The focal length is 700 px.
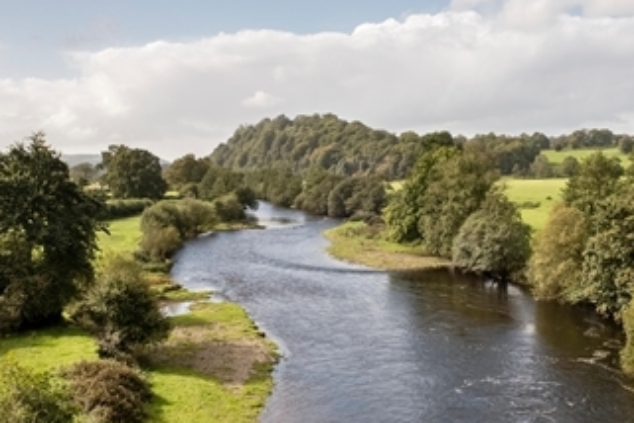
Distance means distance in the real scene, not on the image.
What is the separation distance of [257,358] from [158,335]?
6328mm

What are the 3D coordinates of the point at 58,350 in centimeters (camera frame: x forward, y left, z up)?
(4193, 1502, -810)

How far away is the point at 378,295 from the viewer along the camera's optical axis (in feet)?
219

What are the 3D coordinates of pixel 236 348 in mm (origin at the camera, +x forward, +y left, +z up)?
(46851, 5285, -9040)

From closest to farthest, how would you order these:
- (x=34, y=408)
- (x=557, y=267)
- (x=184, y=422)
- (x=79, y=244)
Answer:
(x=34, y=408) < (x=184, y=422) < (x=79, y=244) < (x=557, y=267)

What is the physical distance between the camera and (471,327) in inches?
2082

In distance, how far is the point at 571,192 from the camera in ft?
229

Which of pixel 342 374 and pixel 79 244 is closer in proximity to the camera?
pixel 342 374

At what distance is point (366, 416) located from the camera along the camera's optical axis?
35409mm

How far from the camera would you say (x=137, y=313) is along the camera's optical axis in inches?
1708

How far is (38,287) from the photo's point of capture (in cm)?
4789

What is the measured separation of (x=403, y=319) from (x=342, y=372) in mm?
14600

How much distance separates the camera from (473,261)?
7799 cm

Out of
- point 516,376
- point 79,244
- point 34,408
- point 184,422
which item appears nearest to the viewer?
point 34,408

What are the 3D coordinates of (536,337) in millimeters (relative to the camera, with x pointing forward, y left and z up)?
(49246, -15555, -8884)

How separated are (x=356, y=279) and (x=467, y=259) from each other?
43.6 ft

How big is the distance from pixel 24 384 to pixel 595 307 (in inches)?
1878

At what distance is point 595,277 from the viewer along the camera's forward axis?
53.5 meters

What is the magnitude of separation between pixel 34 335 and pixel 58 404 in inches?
1073

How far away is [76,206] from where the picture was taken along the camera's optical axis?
51.3 m

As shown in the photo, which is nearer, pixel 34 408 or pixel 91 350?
pixel 34 408

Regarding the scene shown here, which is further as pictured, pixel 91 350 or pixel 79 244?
pixel 79 244

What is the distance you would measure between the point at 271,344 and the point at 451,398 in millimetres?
15686
